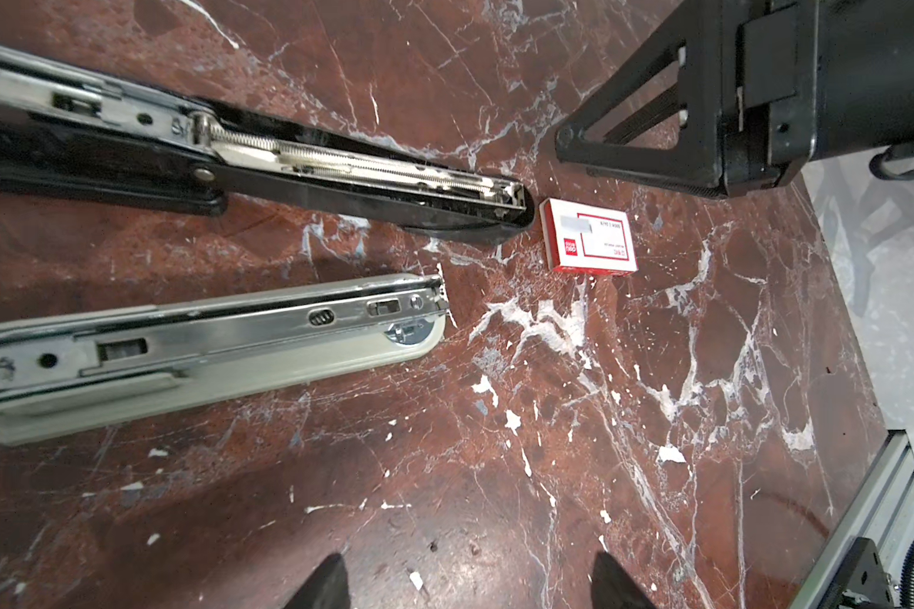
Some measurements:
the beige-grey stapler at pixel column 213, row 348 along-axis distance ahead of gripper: 5.2 cm
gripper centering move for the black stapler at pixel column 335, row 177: 5.2 cm to the left; 7.5 cm up
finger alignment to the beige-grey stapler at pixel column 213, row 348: 7.9 cm to the left; 3.2 cm up
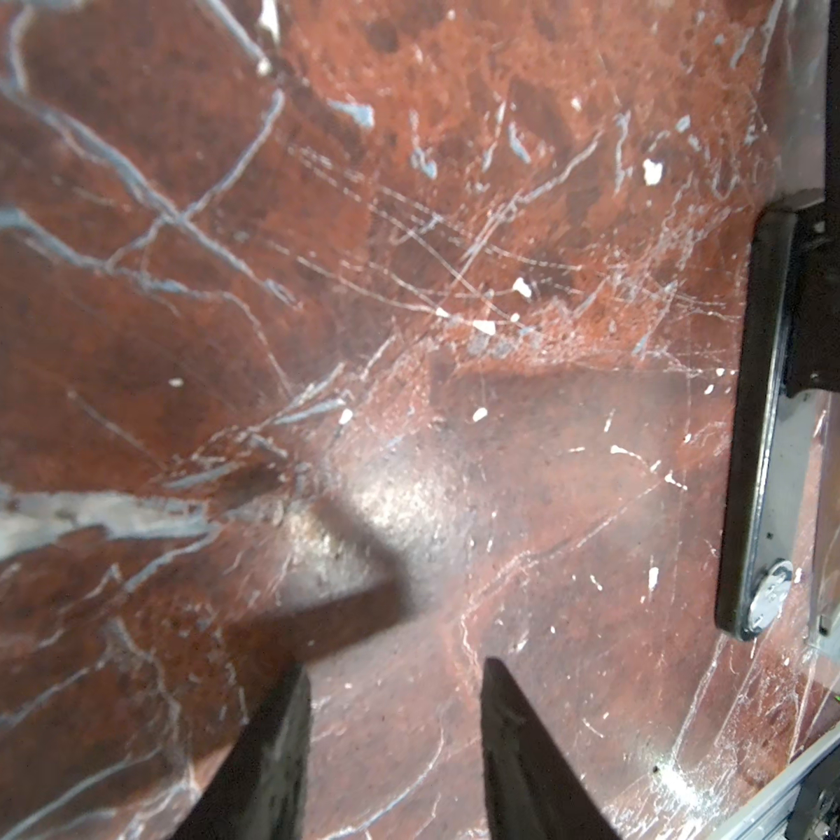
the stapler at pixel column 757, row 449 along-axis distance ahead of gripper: 6.7 cm
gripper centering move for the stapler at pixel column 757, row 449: 11.8 cm to the right; 1.2 cm up
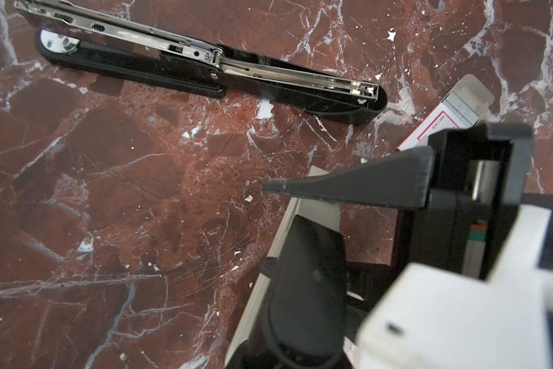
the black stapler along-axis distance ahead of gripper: 16.4 cm
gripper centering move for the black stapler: 6.4 cm to the left; 9.7 cm up
